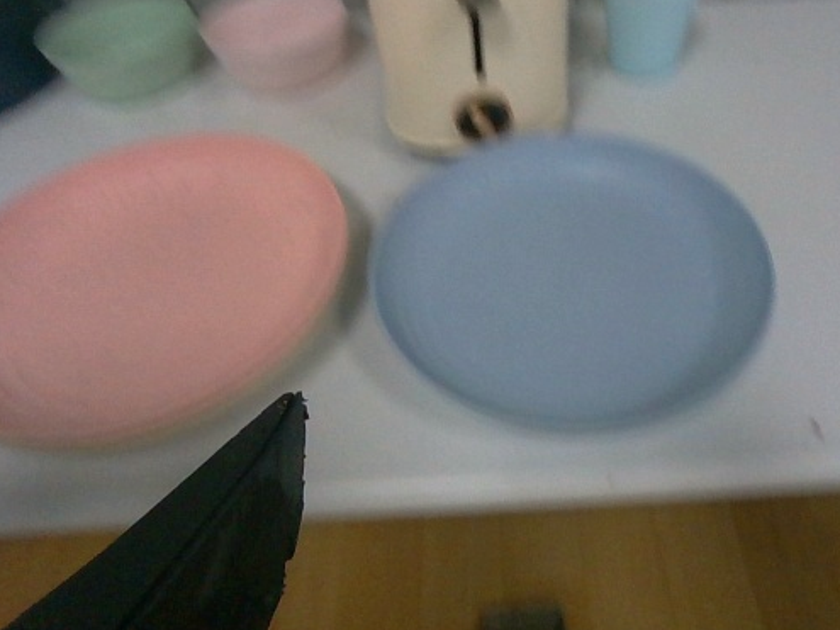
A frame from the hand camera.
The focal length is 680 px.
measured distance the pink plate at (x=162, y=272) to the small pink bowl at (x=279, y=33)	287 mm
